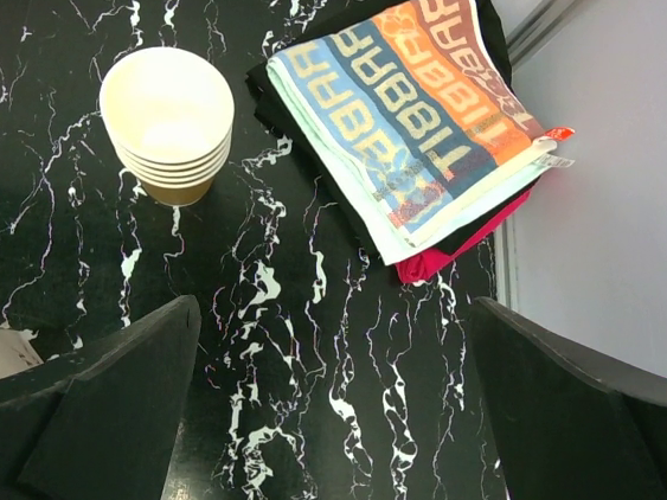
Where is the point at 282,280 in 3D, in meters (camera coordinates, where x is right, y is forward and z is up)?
(-0.050, 0.458, -0.030)

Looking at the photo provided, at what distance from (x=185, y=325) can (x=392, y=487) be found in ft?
1.26

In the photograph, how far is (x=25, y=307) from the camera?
0.39m

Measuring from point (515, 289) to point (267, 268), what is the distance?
0.28 metres

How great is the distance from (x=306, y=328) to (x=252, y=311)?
0.179 ft

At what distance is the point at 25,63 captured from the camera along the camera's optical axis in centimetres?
43.7

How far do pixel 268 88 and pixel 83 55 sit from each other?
0.597ft

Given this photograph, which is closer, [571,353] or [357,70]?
[571,353]

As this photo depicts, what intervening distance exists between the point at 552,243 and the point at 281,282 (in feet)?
1.00

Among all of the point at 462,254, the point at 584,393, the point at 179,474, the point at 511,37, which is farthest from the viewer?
the point at 511,37

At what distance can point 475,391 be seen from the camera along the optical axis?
1.600 feet

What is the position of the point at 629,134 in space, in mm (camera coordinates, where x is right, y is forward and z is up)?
(283, 435, 110)

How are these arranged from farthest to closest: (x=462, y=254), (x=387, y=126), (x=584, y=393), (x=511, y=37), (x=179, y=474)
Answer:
1. (x=511, y=37)
2. (x=462, y=254)
3. (x=387, y=126)
4. (x=179, y=474)
5. (x=584, y=393)

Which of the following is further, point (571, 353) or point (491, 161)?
point (491, 161)

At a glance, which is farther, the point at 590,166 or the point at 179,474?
the point at 590,166

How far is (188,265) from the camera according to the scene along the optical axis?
437 mm

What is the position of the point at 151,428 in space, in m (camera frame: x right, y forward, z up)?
(-0.043, 0.110, -0.042)

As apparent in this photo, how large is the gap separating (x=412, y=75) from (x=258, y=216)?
226 millimetres

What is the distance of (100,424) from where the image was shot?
88 mm

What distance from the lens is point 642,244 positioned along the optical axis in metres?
0.41

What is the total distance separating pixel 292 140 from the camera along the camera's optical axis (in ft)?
1.61

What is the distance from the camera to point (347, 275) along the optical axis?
18.80 inches

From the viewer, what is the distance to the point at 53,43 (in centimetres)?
44.8
